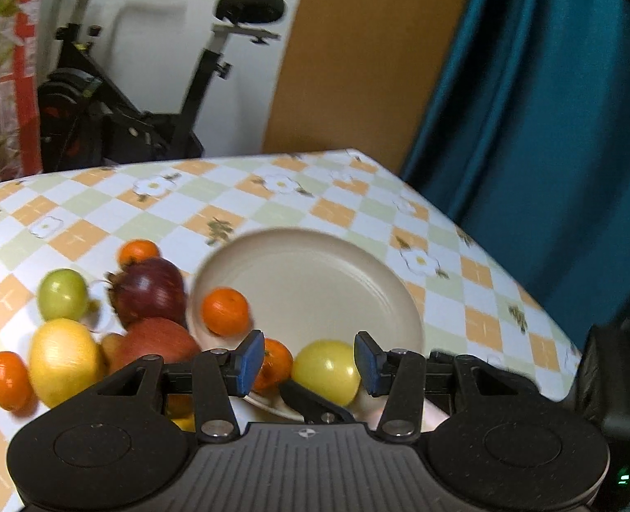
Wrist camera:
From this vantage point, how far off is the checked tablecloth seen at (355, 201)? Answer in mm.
458 mm
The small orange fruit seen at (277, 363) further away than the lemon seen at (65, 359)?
Yes
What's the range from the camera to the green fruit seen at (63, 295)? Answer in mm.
167 mm
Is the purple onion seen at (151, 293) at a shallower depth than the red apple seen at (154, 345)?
No
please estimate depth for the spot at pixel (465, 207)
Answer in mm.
586 mm
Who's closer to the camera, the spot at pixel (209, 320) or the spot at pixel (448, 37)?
The spot at pixel (209, 320)
